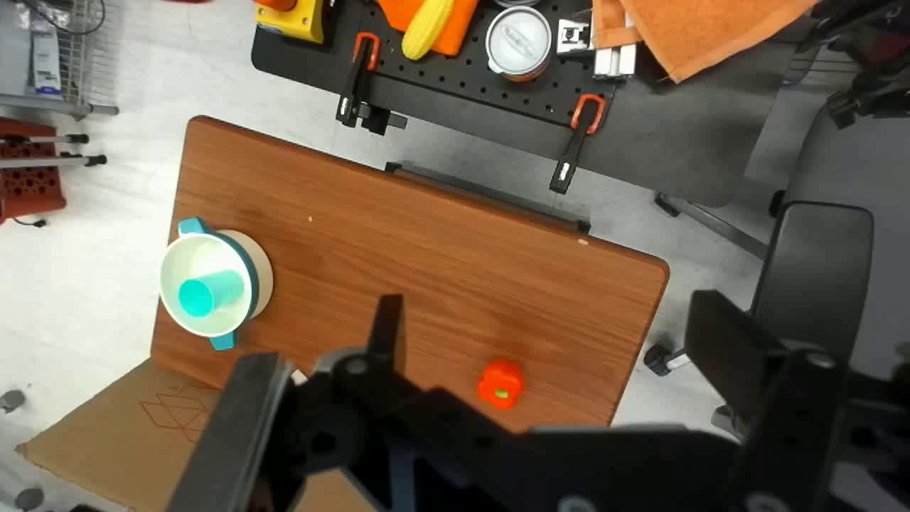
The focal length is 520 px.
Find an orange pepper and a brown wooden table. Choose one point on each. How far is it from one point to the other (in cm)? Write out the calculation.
Orange pepper: pixel (500, 384), depth ≈ 57.1 cm
Brown wooden table: pixel (455, 270), depth ≈ 60.5 cm
Offset in the image plane ≈ 13.4 cm
Depth offset = 60.5 − 57.1 = 3.4 cm
Total distance = √(offset in the image plane² + depth offset²) = √(13.4² + 3.4²) = 13.8 cm
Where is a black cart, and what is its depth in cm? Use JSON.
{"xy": [455, 99], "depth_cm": 61.3}
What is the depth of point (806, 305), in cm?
50.3
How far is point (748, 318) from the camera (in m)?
0.138
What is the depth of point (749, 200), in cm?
117.6
